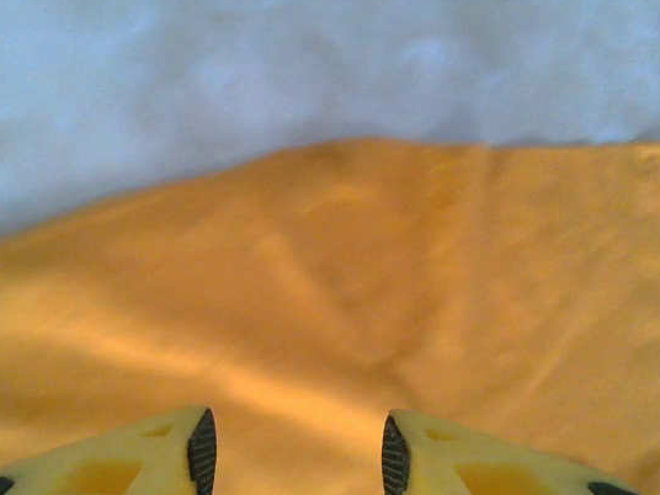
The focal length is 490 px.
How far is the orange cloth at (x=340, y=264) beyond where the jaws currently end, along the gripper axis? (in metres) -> 0.083 m or so.
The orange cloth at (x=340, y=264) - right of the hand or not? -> yep
